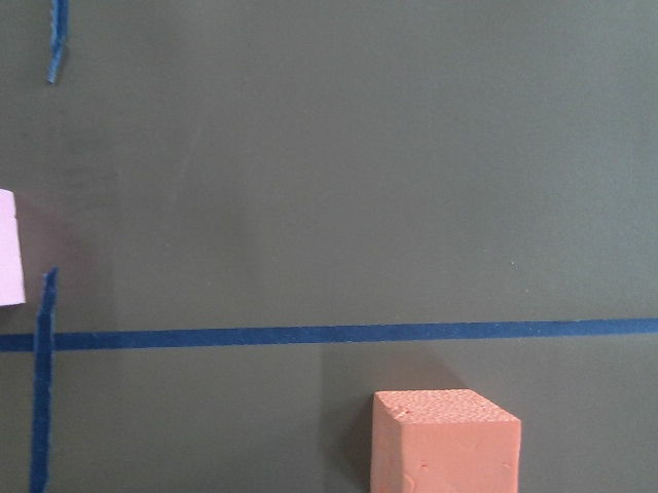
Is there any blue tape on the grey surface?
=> Yes, there is.
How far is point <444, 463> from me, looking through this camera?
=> About 22 centimeters.
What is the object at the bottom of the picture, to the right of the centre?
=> A salmon-coloured foam block
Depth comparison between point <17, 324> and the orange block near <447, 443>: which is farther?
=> Point <17, 324>.
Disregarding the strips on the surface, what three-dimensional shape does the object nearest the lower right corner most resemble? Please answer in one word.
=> Cube
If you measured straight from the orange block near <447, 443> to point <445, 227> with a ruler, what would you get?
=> About 12 centimeters.
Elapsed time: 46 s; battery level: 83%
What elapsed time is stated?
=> 46 s
